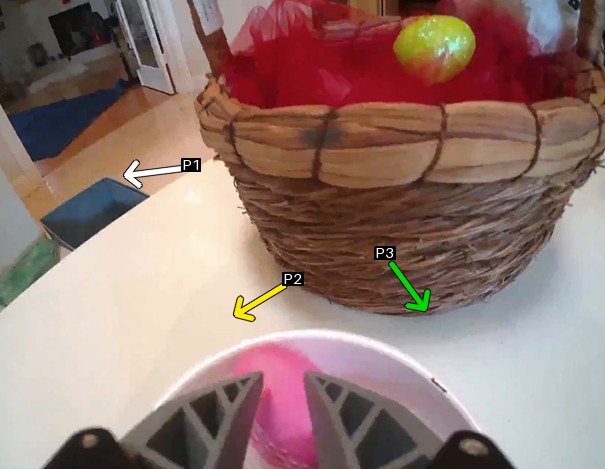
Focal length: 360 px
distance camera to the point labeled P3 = 0.7ft
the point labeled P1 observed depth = 7.0ft
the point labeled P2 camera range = 0.8ft
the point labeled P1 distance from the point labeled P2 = 7.3ft
